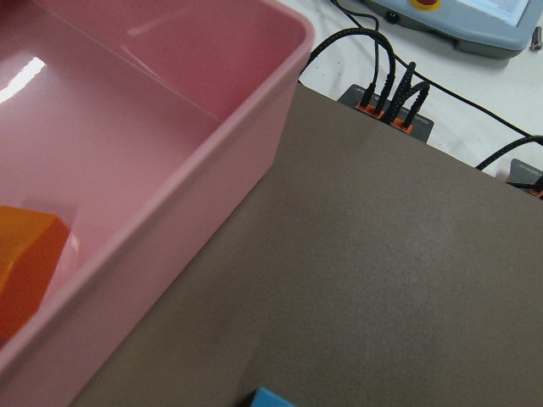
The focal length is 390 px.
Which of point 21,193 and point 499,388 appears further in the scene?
point 21,193

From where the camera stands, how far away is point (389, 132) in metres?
0.28

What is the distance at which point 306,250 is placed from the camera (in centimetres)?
23.3

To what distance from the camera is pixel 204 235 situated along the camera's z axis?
211 millimetres

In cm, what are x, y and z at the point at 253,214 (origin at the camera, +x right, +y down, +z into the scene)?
(-1.2, 0.8, 24.0)

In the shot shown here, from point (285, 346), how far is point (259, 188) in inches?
3.76

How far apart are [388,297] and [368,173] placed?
0.08 m

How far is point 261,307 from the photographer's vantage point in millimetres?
216

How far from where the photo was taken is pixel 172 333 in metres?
0.21

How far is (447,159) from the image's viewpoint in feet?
0.89

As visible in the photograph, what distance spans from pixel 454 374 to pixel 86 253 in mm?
210

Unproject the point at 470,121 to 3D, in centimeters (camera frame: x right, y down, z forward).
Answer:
(21.5, -8.8, 42.6)

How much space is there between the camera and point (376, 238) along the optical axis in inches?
9.44

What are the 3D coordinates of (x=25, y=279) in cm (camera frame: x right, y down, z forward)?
(-11.8, 3.7, 18.7)

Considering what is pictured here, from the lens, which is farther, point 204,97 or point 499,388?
point 204,97

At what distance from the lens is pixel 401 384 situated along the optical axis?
8.02 inches

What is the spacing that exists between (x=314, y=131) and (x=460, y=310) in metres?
0.14

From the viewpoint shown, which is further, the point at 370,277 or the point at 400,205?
the point at 400,205

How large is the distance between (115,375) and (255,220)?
11.0cm

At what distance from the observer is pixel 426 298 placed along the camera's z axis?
22.5 cm

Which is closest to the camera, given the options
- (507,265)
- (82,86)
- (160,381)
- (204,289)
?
(160,381)

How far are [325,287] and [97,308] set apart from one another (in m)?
0.13

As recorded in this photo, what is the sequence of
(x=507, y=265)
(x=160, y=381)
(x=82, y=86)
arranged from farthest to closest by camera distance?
(x=82, y=86), (x=507, y=265), (x=160, y=381)
